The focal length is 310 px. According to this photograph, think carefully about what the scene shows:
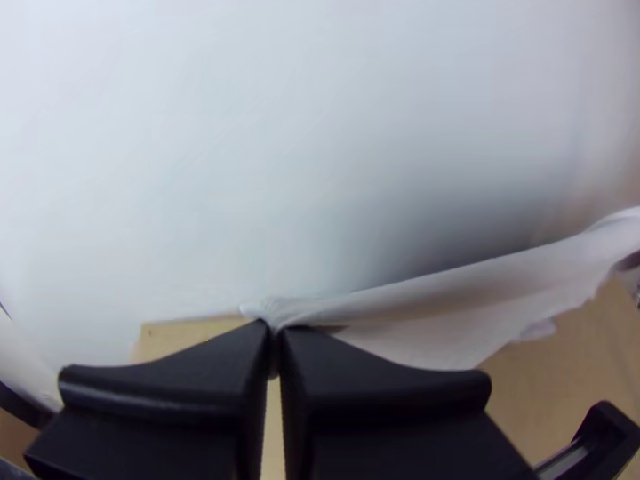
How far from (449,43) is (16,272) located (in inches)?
31.91

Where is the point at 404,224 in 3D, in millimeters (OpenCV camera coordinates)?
(136, -25, 479)

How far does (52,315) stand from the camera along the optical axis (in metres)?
0.450

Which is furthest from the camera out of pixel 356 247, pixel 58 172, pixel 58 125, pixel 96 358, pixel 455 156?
pixel 96 358

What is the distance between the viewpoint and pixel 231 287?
49.0 centimetres

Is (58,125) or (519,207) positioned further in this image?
(519,207)

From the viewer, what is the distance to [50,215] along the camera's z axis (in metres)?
0.332

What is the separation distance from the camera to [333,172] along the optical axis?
396 mm

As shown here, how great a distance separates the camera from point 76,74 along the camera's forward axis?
23.4 cm

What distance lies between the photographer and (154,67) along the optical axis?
26.3 centimetres

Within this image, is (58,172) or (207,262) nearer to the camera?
(58,172)

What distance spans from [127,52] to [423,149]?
39.2 cm

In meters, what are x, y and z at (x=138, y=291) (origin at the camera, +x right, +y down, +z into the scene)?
(-0.308, 0.089, 0.456)

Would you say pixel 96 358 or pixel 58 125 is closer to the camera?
pixel 58 125

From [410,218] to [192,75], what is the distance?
0.369m

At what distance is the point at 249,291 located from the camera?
502mm

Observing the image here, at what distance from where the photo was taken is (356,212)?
1.464ft

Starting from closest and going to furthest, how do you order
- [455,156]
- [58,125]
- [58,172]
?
1. [58,125]
2. [58,172]
3. [455,156]

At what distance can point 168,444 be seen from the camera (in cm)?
3.3

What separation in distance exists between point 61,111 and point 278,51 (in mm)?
278

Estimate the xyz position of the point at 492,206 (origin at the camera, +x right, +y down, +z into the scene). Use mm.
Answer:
(318, -60, 496)

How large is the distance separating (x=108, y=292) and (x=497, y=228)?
2.420 feet

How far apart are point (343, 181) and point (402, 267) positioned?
0.220 m
